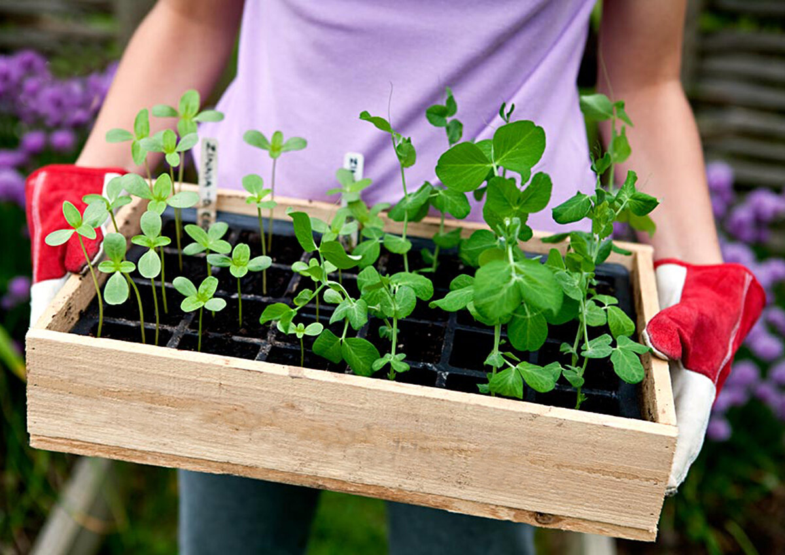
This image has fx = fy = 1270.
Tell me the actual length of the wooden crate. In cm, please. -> approx. 40.4 centimetres
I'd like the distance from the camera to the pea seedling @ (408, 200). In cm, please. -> approx. 89.4 centimetres
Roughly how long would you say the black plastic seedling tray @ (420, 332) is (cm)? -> approx. 37.5 centimetres
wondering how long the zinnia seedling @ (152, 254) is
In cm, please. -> approx. 8.8 centimetres
